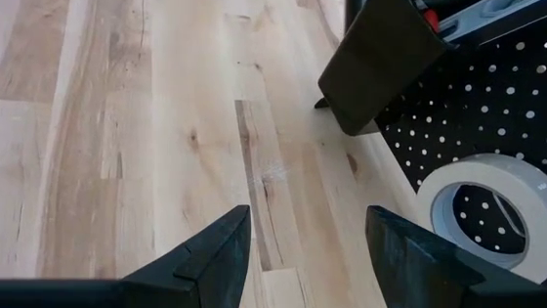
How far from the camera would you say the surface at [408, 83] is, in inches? Approximately 10.2 in.
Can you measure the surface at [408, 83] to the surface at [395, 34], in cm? My estimate is 4.1 cm.
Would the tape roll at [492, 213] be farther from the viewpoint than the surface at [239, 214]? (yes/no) Yes
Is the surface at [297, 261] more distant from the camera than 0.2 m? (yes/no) Yes
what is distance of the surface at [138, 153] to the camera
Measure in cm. Approximately 30.4 cm.
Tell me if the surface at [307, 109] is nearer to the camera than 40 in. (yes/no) Yes
